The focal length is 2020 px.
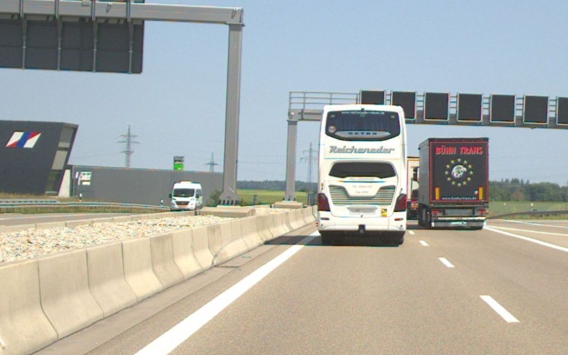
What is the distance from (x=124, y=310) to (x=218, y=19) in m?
41.5

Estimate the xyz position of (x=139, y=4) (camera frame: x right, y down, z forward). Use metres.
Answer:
(-4.65, -5.51, 65.27)

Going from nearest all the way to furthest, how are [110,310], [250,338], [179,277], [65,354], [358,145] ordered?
1. [65,354]
2. [250,338]
3. [110,310]
4. [179,277]
5. [358,145]

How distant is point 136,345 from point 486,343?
3.60 m

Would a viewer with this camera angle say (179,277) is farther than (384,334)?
Yes

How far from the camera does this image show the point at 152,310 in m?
26.0

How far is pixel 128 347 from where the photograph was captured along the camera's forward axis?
20.0 m

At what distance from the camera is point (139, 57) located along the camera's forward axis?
66.1 metres

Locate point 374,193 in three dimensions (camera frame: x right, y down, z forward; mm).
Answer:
(2484, 433, 55889)

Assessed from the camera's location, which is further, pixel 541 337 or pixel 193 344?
pixel 541 337

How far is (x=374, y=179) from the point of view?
55.9 meters

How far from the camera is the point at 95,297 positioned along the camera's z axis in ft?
74.0

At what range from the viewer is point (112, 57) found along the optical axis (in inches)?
2600

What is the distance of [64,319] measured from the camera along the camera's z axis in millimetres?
20277

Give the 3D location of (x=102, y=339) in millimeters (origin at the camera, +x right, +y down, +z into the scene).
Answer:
(-1856, 1650, 20741)

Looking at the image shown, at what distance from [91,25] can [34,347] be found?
48.6 meters

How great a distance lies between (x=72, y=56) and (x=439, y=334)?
4524 cm

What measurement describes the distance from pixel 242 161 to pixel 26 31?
8.24 m

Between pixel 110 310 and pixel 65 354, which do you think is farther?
pixel 110 310

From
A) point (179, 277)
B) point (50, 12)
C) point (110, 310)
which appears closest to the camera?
point (110, 310)

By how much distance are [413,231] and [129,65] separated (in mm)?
14291

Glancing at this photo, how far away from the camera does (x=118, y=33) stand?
66002 millimetres

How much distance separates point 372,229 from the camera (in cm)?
5588
